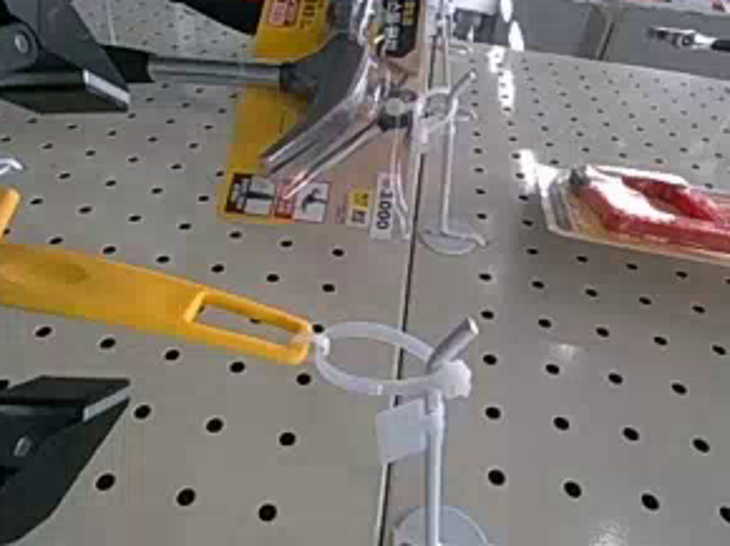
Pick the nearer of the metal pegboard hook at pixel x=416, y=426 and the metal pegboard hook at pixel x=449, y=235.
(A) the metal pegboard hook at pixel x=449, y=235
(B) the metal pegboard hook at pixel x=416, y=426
B
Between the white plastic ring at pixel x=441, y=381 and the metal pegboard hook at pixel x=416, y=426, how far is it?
1.8 cm
